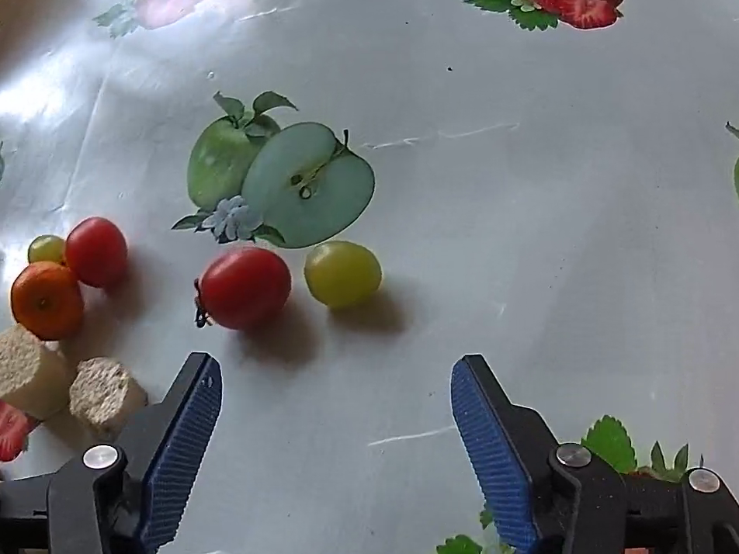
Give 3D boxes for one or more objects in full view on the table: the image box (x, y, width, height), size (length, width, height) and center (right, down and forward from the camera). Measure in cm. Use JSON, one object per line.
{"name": "red tomato", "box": [196, 247, 96, 83], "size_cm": [3.8, 2.3, 2.4], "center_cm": [-4.5, 0.8, 17.0]}
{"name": "red tomato", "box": [64, 216, 64, 72], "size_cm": [2.8, 2.5, 2.3], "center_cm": [-12.0, -0.8, 19.1]}

